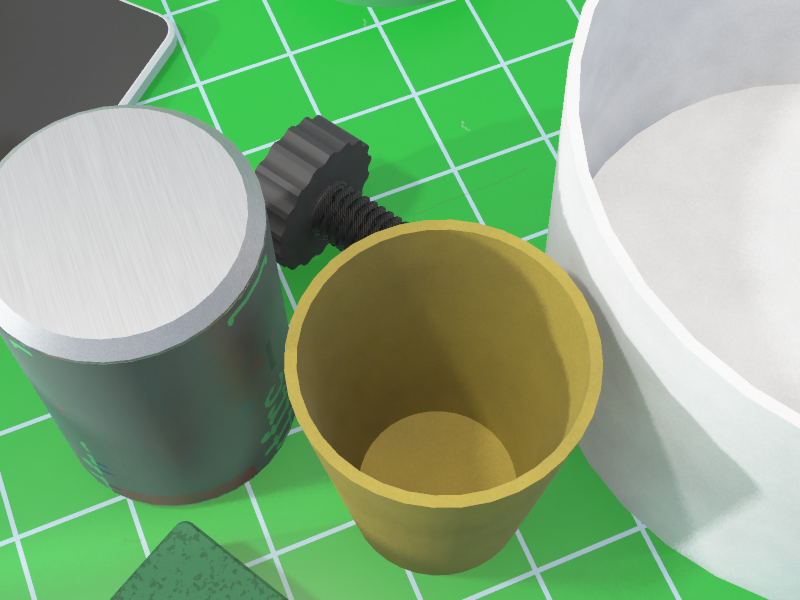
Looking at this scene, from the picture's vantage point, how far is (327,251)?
44.2cm

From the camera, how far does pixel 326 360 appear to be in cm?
34.7

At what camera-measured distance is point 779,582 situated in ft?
1.21

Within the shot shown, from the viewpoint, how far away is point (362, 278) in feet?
1.12

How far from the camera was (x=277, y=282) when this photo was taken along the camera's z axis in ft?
1.15

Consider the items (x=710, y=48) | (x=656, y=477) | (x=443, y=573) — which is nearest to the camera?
(x=656, y=477)

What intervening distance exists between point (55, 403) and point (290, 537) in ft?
0.29

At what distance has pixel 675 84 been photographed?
1.467 feet

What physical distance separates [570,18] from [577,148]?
0.591 feet

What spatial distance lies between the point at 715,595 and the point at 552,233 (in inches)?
4.62

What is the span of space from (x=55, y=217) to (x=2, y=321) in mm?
29

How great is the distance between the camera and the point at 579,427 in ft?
1.02

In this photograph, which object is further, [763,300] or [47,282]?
[763,300]

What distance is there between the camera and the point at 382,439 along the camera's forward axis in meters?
0.41

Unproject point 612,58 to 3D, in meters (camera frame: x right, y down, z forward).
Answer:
(0.064, -0.072, 0.393)

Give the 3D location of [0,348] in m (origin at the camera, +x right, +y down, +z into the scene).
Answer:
(-0.130, 0.016, 0.426)

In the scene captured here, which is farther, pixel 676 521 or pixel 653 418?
pixel 676 521
